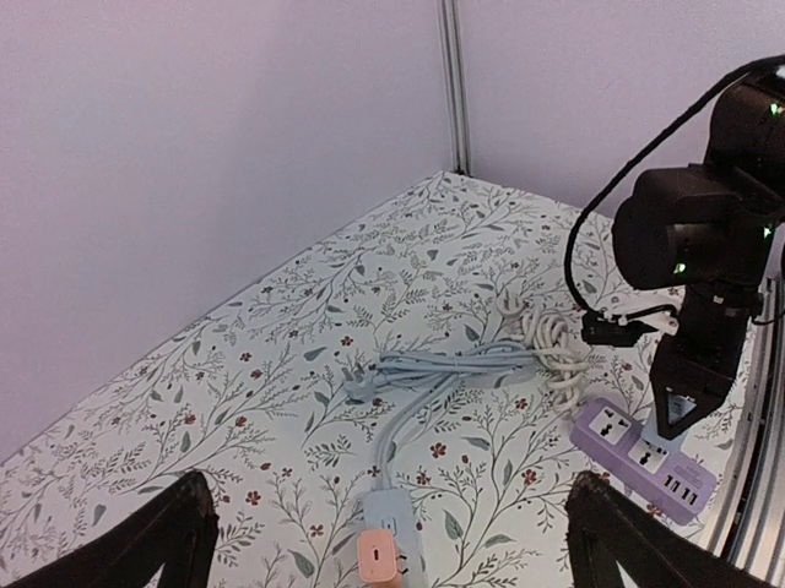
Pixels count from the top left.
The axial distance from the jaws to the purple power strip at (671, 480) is 13.1 cm.
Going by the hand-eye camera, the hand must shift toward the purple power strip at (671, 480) down.
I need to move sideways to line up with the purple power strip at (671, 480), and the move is 25.6 cm to the right.
